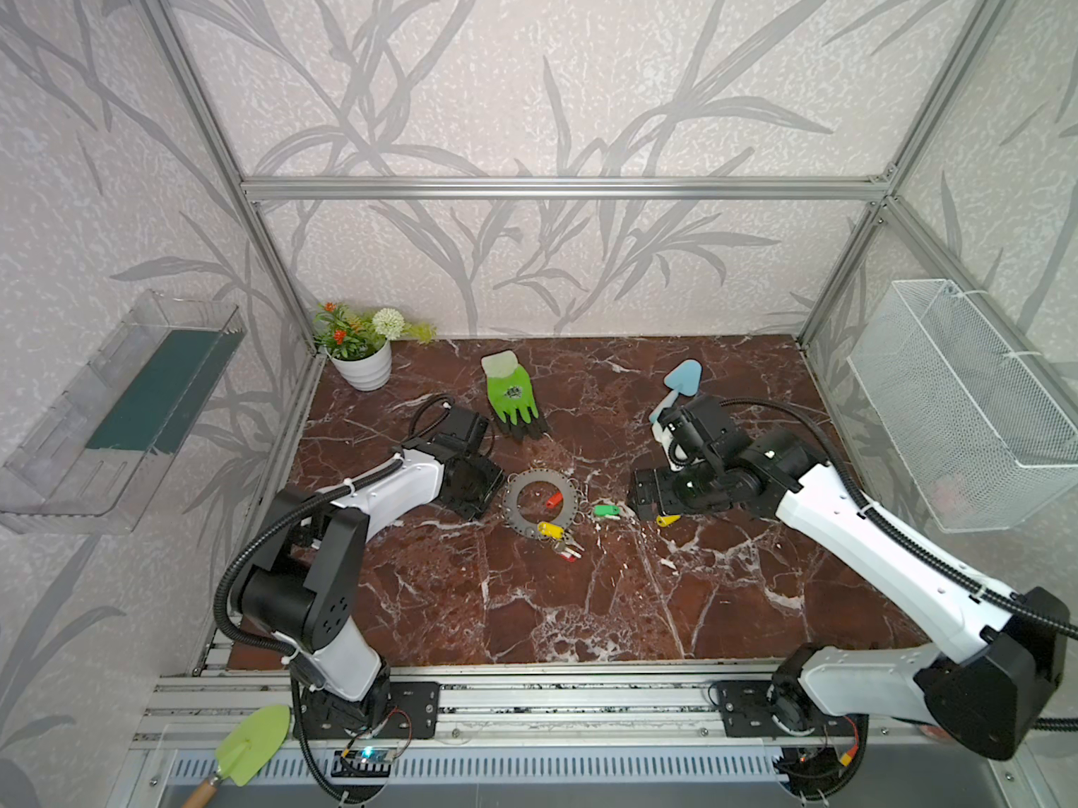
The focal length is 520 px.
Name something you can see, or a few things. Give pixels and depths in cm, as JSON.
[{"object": "white wire mesh basket", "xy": [978, 432], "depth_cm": 65.1}]
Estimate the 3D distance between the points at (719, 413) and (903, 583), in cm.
22.9
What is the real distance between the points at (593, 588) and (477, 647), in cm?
20.8
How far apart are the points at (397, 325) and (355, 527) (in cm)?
64.3
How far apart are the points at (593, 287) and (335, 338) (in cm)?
55.9
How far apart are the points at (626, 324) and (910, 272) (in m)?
0.559
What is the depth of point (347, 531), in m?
0.472
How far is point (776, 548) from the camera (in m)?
0.911
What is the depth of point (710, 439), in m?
0.588
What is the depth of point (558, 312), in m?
1.216
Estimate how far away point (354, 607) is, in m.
0.509
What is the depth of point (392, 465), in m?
0.623
